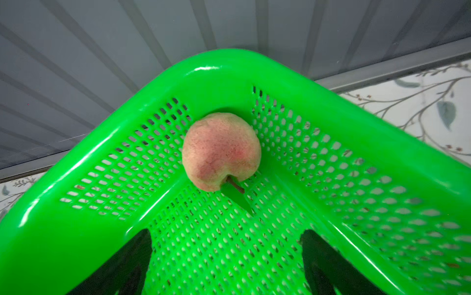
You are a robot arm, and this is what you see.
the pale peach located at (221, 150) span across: 7 cm
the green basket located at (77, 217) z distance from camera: 15 cm
